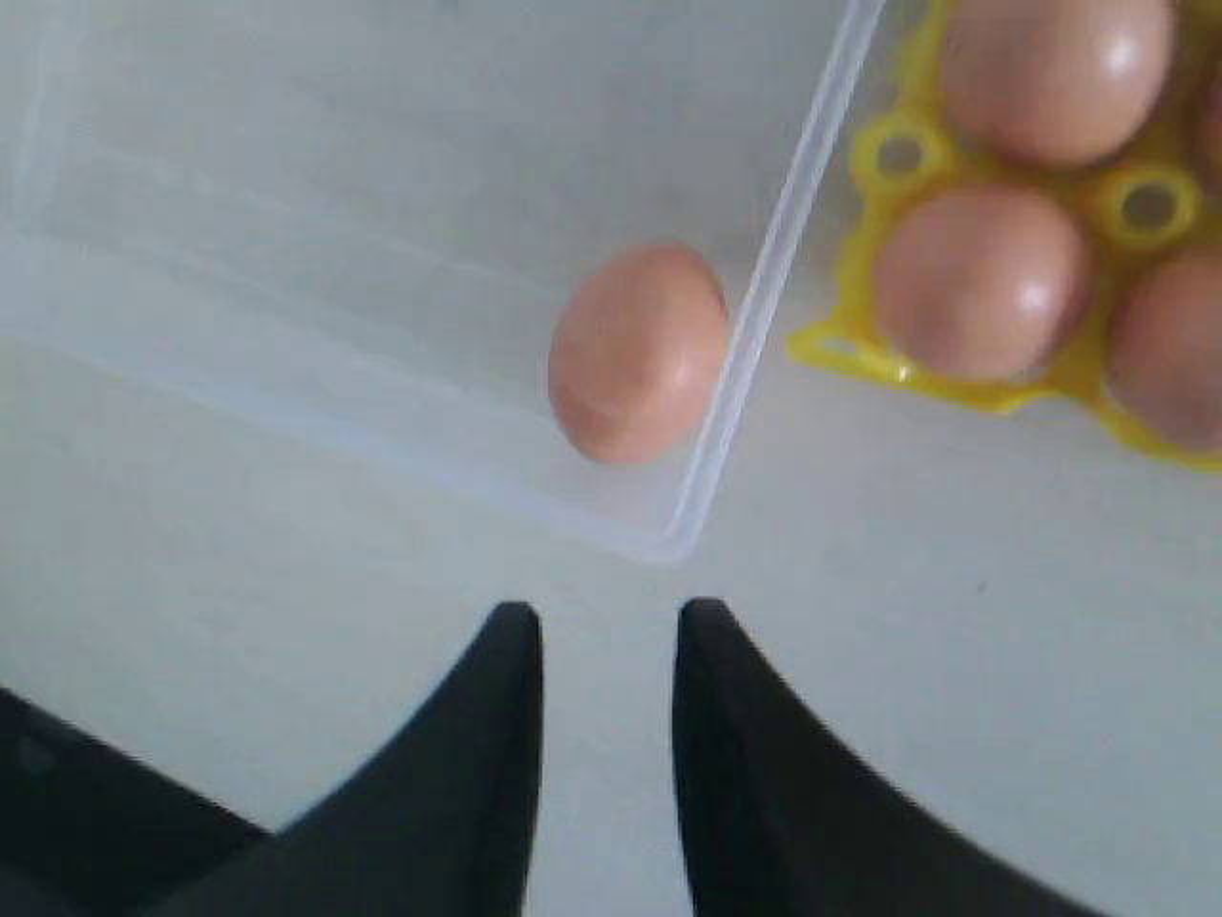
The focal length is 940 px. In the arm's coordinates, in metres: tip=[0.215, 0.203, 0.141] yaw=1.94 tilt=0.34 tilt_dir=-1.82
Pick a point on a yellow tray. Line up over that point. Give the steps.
Yellow tray: pixel (841, 350)
Spot straight below the gripper: (743, 457)
Offset right in the picture: about 0.024 m
Offset up in the picture: about 0.032 m
Picture right, in the arm's axes = (cos(yaw), sin(yaw)) = (cos(1.94), sin(1.94)) = (-0.361, 0.933)
Picture up, in the arm's axes = (-sin(yaw), cos(yaw)) = (-0.933, -0.361)
Move = offset right * picture right + offset up * picture up = 0.024 * (-0.361, 0.933) + 0.032 * (-0.933, -0.361) = (-0.039, 0.011) m
Target = tip + move = (0.215, 0.203) + (-0.039, 0.011) = (0.176, 0.214) m
Length of the move = sqrt((-0.039)^2 + 0.011^2) = 0.041 m
Lined up already (within 0.02 m)? 0.041 >= 0.02, so no
